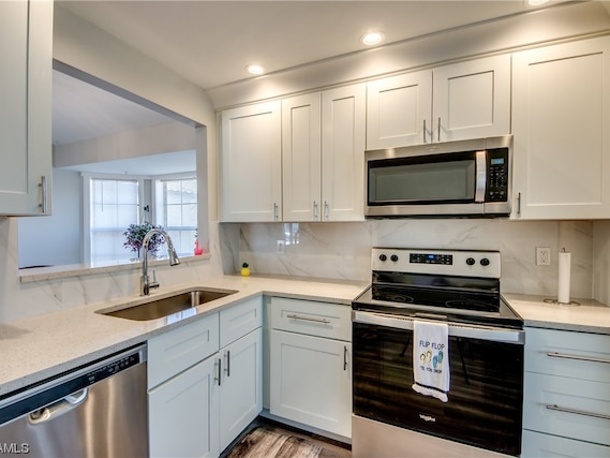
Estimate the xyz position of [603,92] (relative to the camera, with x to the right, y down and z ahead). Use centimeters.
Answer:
(148, -68, 154)

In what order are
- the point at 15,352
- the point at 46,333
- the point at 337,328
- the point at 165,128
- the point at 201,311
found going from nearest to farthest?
the point at 15,352 < the point at 46,333 < the point at 201,311 < the point at 337,328 < the point at 165,128

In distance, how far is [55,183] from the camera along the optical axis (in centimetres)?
431

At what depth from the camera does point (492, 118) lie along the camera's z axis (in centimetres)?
171

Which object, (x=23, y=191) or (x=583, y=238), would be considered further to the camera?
(x=583, y=238)

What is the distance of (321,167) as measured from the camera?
84.3 inches

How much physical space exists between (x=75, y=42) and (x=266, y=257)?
185cm

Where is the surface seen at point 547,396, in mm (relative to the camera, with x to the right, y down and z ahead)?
(1100, 759, 1403)

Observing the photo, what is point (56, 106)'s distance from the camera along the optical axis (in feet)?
10.3

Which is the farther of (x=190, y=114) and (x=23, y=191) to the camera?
(x=190, y=114)

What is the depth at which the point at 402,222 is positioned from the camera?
2.18 meters

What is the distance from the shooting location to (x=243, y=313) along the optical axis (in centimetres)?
182

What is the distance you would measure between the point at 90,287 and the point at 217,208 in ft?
3.63

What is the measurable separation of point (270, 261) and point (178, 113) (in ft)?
4.43

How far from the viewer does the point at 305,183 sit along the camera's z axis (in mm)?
2197

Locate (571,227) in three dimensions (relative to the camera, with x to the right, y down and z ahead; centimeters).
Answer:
(158, -1, 183)

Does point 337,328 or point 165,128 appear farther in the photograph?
point 165,128

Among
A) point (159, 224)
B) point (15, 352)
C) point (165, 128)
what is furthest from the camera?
point (159, 224)

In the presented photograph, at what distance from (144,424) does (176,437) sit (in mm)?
219

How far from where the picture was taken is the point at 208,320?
156cm

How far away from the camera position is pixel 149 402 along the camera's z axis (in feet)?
4.01

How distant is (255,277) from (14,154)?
171 centimetres

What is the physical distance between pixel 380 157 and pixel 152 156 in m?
2.76
